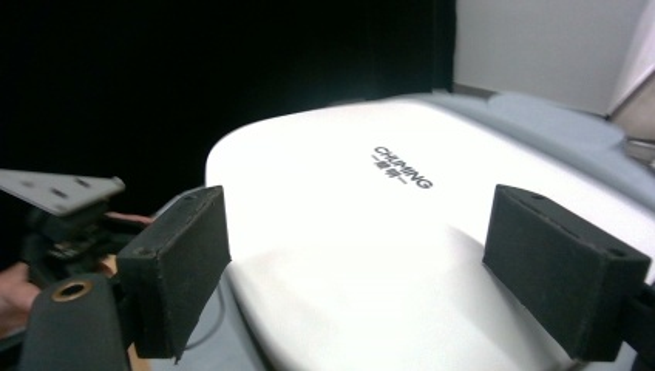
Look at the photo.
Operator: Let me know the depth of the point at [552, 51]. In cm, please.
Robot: That's 145.9 cm.
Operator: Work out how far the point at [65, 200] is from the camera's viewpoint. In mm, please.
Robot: The camera is 273 mm from the point at [65, 200].
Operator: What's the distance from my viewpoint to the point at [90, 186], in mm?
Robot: Looks like 301 mm.
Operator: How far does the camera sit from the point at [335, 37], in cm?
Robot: It's about 148.0 cm away.
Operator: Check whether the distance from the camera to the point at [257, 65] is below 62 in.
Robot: yes
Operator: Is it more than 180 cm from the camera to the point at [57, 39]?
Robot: no
